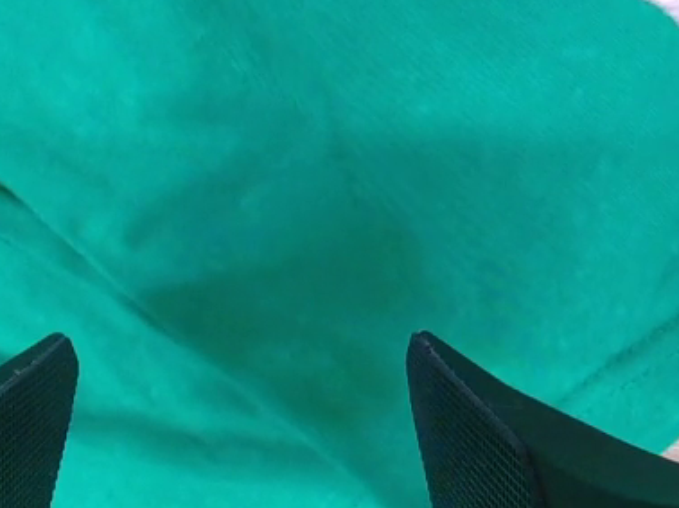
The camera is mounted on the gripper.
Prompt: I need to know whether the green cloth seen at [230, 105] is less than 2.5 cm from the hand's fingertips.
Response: No

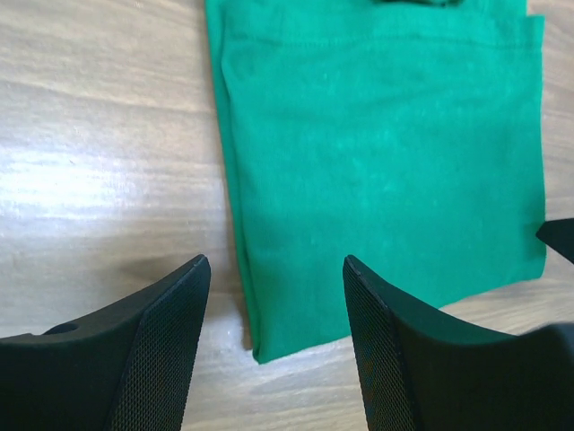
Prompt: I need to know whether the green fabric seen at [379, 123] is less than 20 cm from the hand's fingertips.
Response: Yes

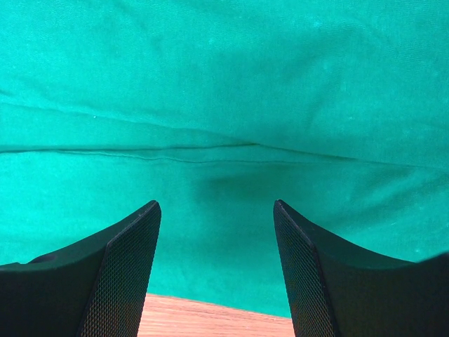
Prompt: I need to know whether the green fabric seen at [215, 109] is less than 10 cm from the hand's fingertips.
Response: Yes

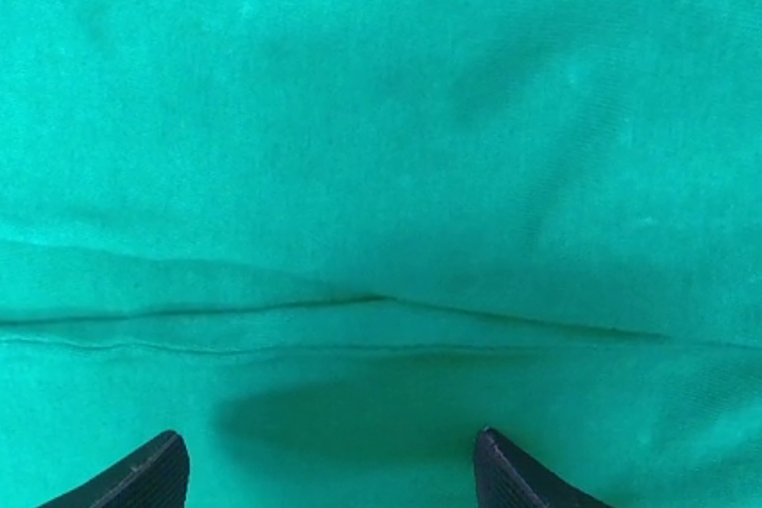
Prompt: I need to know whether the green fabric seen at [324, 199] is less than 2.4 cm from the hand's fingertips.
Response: No

